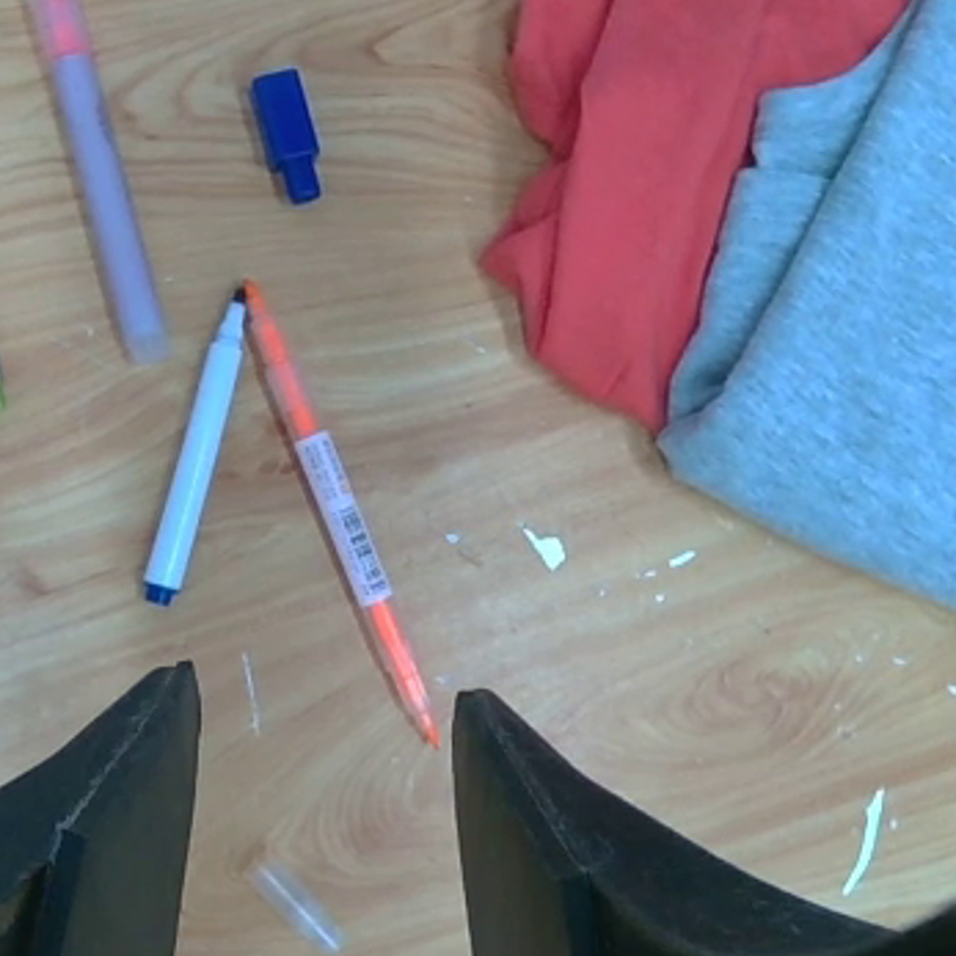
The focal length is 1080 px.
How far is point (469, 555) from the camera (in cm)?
30.6
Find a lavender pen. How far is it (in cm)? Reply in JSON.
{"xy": [89, 130], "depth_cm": 27.8}
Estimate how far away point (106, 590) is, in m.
0.29
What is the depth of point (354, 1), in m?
0.30
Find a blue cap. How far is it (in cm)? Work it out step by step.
Position in the image: (287, 130)
Opposite edges: (271, 74), (306, 201)
Size in the image = √((306 - 271)² + (201 - 74)²) = 132 px
Real size ≈ 3.4 cm
Depth = focal length × real size / size in the image = 1080 × 3.4 / 132 = 27.8 cm
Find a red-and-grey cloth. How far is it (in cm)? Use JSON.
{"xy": [913, 252], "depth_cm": 28.8}
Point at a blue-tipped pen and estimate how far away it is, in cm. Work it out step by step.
Position in the image: (199, 455)
Opposite edges: (157, 604), (240, 301)
Size in the image = √((240 - 157)² + (604 - 301)²) = 314 px
Real size ≈ 8.4 cm
Depth = focal length × real size / size in the image = 1080 × 8.4 / 314 = 28.9 cm
